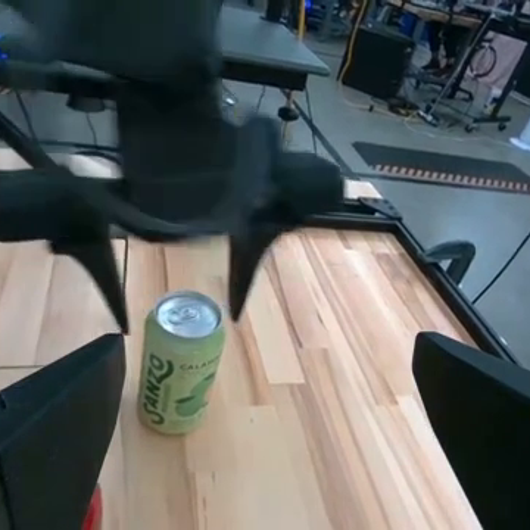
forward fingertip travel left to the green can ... 22.0 cm
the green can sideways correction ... 4.7 cm to the left
